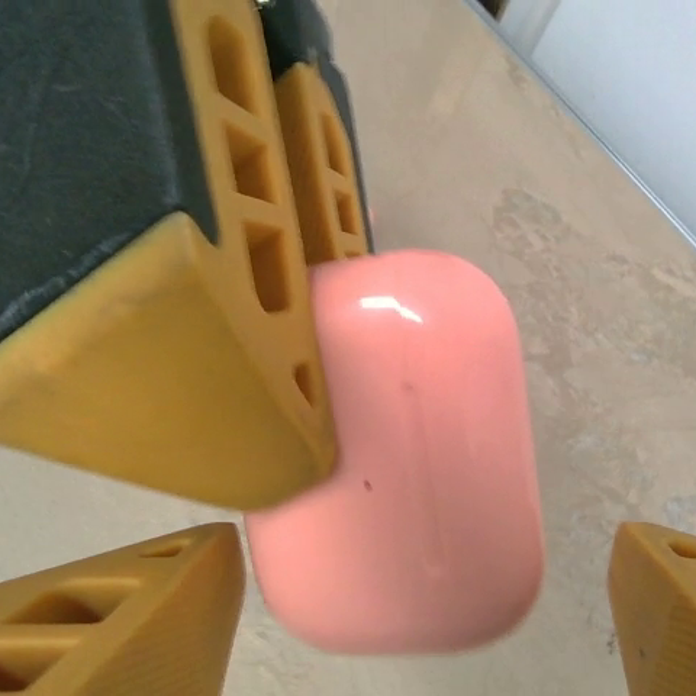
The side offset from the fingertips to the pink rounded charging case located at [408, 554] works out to 0.1 inches to the left.
